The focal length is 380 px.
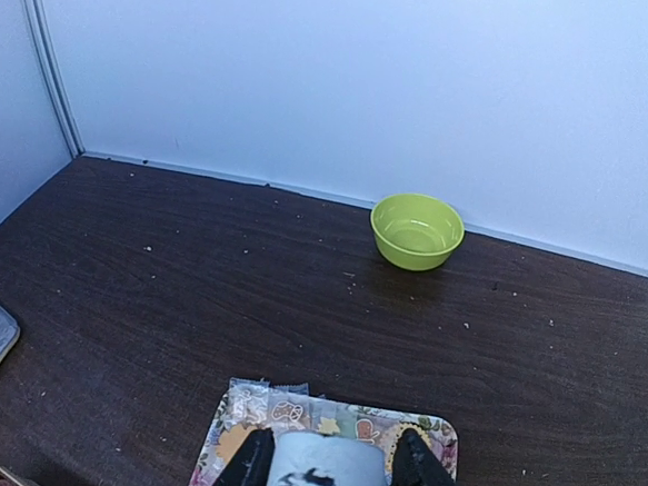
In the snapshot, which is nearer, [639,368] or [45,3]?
[639,368]

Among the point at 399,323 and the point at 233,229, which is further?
the point at 233,229

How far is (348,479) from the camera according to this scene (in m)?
0.067

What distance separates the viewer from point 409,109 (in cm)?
45.4

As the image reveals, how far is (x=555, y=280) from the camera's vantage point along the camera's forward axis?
1.433 feet

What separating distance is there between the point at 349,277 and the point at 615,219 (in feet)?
1.320

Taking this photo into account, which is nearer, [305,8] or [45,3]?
[305,8]

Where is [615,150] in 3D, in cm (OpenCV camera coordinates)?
(37.9, -12.1, 38.0)

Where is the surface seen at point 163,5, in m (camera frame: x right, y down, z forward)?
(-0.237, -0.351, 0.446)

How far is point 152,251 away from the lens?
18.53 inches

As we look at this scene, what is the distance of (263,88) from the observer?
1.633 feet

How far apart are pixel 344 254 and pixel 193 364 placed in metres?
0.224

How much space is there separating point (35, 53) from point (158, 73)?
0.325 metres

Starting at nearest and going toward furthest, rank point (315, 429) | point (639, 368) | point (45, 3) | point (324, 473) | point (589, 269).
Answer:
point (324, 473), point (315, 429), point (639, 368), point (589, 269), point (45, 3)

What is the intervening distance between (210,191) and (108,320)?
0.259 m

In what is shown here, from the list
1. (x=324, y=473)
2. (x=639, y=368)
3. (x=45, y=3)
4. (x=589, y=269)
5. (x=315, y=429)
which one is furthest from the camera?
(x=45, y=3)

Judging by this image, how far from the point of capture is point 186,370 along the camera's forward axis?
34.9 cm

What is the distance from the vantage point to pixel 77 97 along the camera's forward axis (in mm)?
613

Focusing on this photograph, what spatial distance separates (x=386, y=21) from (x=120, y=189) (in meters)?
0.491

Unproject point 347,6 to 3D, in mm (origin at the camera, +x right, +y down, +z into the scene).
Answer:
(27, -283, 390)

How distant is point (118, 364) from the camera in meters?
0.348

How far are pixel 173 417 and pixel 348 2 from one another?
1.601 ft

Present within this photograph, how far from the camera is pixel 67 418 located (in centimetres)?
29.5
